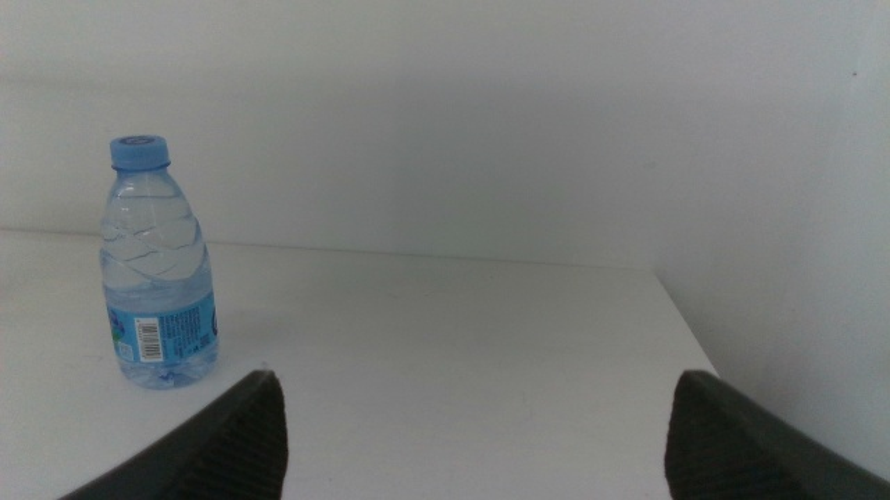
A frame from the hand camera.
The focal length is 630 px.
Prompt: What is the Euclidean distance from the gripper fingertips to the bottle? No need to be exact.
Response: 33 centimetres.

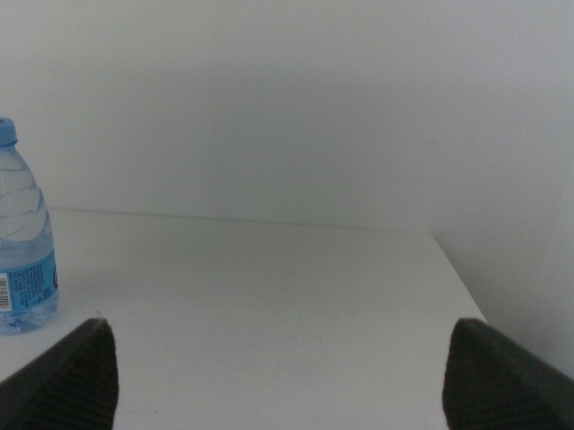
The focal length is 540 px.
Prompt: What is the Euclidean distance from the gripper fingertips to the bottle? No need to be exact.
Response: 33 centimetres.

